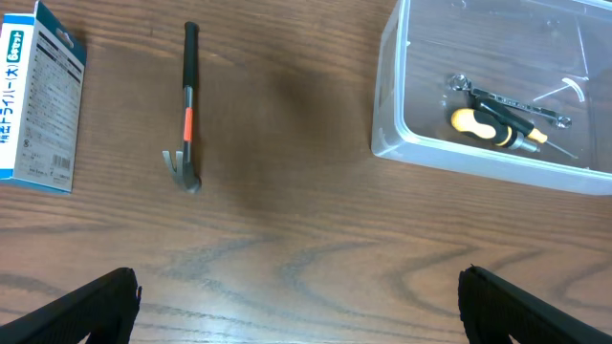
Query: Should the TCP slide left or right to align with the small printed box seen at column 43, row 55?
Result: Left
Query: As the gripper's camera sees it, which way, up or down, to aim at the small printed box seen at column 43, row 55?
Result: Up
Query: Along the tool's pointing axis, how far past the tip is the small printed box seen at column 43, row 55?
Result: Approx. 19.8 centimeters
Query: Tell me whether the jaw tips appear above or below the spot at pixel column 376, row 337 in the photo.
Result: Above
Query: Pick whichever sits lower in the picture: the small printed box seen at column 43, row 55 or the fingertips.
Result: The fingertips
